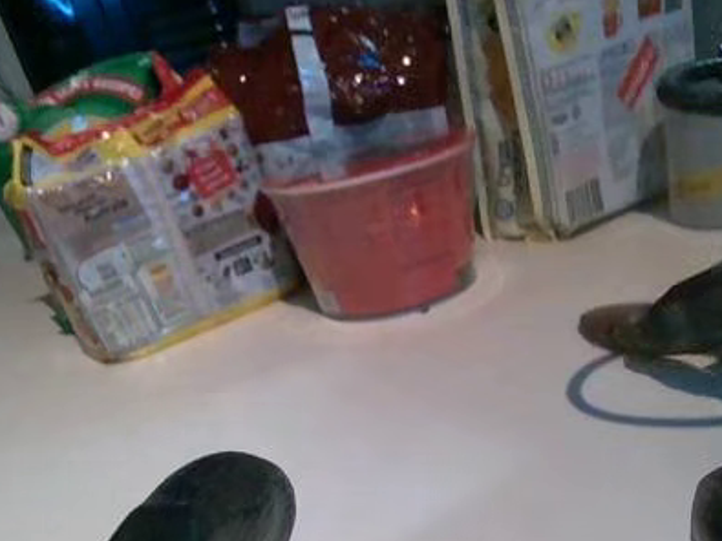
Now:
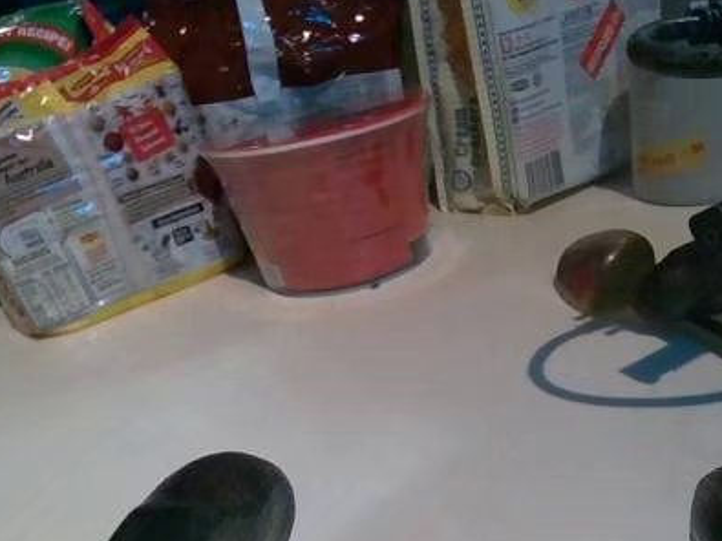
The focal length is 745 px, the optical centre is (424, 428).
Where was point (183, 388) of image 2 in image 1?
[247, 408]
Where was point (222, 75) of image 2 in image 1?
[279, 117]
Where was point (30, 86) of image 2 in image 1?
[106, 133]
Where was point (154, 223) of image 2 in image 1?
[217, 256]
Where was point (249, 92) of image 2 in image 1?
[304, 132]
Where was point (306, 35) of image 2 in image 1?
[357, 79]
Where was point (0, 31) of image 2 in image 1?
[77, 84]
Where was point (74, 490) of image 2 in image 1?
hidden
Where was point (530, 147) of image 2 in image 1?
[571, 176]
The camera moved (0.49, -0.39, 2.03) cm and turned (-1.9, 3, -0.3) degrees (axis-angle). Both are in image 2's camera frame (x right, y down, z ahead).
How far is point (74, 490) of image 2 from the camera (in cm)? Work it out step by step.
In image 1: hidden, so can't triangulate
Estimated depth ~ 28.4 cm
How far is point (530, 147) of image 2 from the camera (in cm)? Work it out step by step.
In image 1: (571, 176)
Lens distortion: small
With the camera's turn undone = (571, 176) rotated by (1.9, -3, 0.3) degrees = (534, 151)
Disparity in x = 534 - 530 = 4 px, too small to triangulate
Estimated depth ~ 44.2 cm
